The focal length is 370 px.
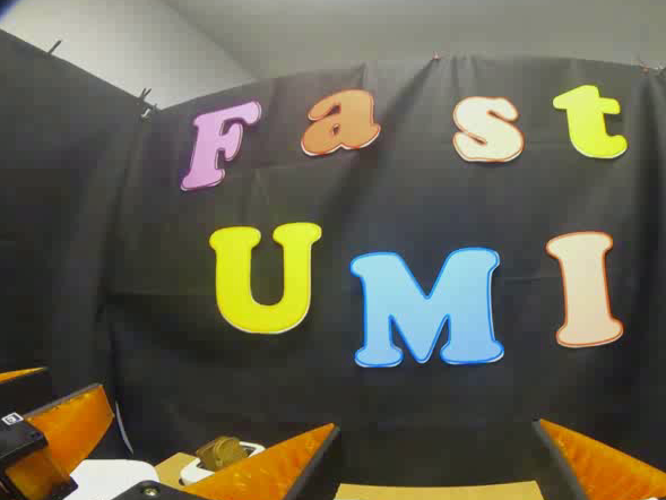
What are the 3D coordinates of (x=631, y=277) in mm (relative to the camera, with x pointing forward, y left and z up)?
(718, -769, -71)

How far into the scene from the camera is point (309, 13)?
5.557 ft

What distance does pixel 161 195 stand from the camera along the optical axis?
3.560ft

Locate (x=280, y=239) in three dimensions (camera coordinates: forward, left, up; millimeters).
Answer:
(1000, 144, 34)

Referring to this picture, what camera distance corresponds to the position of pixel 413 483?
0.773 metres

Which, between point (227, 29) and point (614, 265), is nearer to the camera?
point (614, 265)

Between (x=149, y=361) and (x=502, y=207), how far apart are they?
116.6 centimetres

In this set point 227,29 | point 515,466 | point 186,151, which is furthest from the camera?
point 227,29

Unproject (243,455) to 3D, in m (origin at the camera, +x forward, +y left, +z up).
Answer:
(0.672, 0.230, -0.489)

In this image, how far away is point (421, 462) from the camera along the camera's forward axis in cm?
78.1

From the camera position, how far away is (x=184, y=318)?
101.1 centimetres

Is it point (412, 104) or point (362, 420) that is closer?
point (362, 420)

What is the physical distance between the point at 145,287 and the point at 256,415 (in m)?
0.554

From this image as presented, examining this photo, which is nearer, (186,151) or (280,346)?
(280,346)

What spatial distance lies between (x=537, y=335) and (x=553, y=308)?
0.089 m

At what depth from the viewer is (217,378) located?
3.152ft

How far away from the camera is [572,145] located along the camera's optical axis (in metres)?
0.854

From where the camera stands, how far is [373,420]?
84.0 cm

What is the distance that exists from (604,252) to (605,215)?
123 mm

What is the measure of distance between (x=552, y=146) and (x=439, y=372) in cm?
78.4

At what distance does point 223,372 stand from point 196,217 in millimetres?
508

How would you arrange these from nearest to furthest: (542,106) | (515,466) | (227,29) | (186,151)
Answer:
(515,466)
(542,106)
(186,151)
(227,29)

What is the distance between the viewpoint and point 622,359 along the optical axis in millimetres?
681
